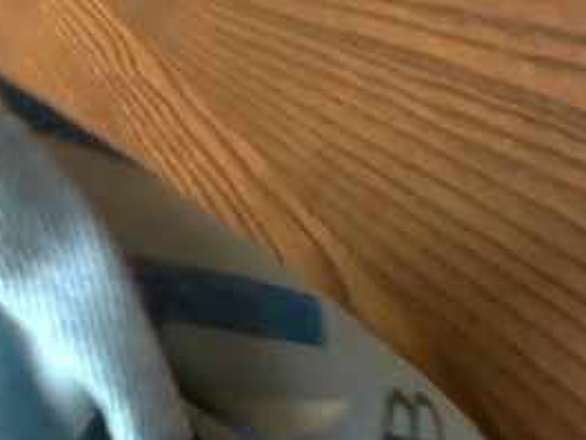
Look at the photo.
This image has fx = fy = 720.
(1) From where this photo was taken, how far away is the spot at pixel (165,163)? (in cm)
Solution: around 33.8 centimetres
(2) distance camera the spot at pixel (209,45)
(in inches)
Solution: around 13.5 inches
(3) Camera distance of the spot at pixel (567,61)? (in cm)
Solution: around 22.7 centimetres
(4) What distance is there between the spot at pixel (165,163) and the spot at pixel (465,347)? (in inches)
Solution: around 6.8 inches
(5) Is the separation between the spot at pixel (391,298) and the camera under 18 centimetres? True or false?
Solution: false
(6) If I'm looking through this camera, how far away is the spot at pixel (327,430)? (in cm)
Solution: around 11.9 centimetres
